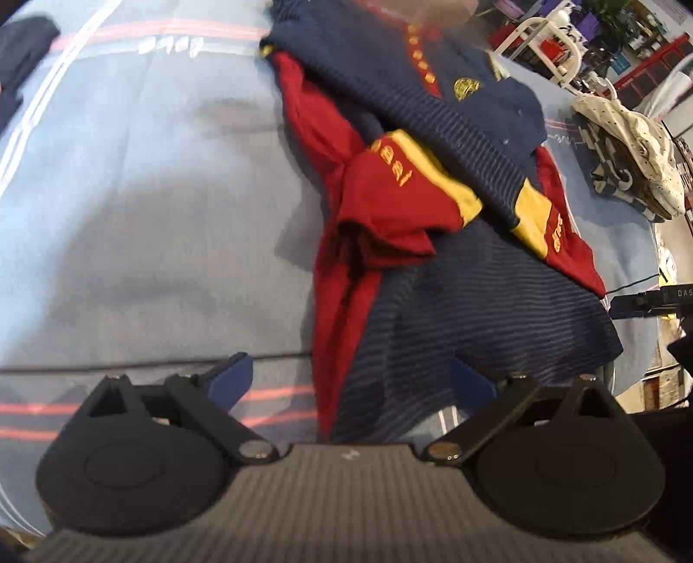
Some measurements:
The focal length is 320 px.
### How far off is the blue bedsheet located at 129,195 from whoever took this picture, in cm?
About 17.8 centimetres.

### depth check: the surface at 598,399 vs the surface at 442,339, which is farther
The surface at 442,339.

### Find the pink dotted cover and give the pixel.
The camera can't see the pink dotted cover from here.

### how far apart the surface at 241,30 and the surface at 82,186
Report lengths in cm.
About 23.8 centimetres.

